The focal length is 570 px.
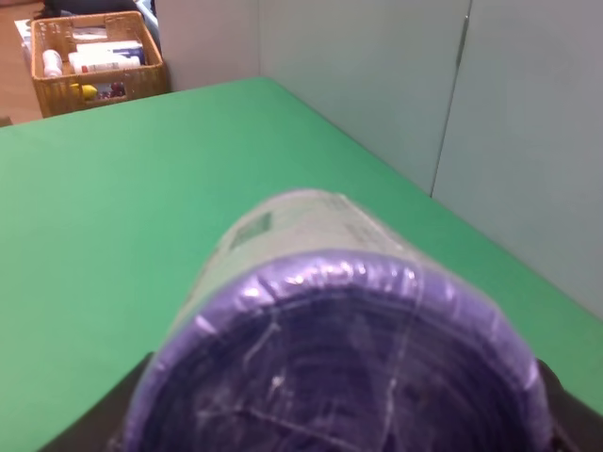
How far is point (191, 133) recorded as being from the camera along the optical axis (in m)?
0.754

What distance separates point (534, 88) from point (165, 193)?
1.276ft

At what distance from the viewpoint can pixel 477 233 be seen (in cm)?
60.7

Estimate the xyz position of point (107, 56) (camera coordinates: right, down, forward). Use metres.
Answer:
(-0.466, -0.421, 1.391)

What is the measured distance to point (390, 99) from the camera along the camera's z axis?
64.7 cm

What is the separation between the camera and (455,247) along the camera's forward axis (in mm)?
589

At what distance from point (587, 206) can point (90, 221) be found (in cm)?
46.8

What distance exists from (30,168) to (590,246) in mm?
594

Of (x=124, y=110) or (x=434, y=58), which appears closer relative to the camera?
(x=434, y=58)

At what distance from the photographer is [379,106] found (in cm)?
66.8

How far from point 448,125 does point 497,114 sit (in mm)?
63

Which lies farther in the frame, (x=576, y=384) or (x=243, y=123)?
(x=243, y=123)

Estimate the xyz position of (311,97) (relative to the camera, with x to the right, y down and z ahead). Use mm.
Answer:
(16, -186, 795)

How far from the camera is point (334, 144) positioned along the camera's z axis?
74.3cm

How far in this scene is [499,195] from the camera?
560 millimetres

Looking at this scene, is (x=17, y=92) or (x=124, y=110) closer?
(x=124, y=110)

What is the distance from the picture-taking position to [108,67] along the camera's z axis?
134.1cm
